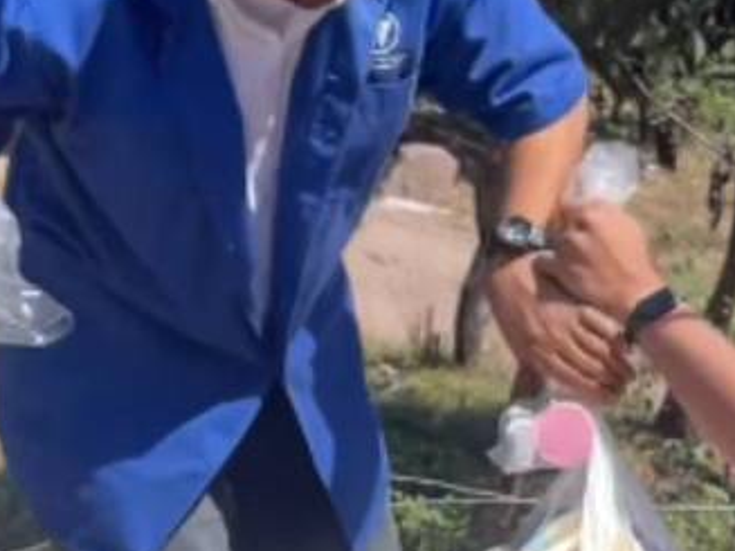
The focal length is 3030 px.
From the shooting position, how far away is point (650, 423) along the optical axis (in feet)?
32.5

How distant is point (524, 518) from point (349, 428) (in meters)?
0.53

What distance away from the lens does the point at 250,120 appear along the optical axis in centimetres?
330

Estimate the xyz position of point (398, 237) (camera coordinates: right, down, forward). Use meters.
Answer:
(0.14, -0.17, 13.48)

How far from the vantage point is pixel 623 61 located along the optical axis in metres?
8.45

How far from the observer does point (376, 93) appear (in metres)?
3.37

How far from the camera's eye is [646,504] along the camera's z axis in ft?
12.0

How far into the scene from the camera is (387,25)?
3.39 metres

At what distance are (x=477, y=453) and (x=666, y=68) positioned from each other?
172cm

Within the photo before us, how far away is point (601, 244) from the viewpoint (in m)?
3.18

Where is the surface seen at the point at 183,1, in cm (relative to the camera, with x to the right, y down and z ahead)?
(-20, -29, 324)

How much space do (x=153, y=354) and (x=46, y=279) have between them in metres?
0.14

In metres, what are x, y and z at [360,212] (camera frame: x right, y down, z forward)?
(-0.01, -0.07, 3.49)

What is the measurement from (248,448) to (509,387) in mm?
6780

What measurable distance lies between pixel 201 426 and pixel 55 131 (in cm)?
36

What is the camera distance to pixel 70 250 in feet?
11.0

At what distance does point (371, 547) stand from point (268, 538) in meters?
0.12

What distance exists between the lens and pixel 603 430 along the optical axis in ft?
12.0
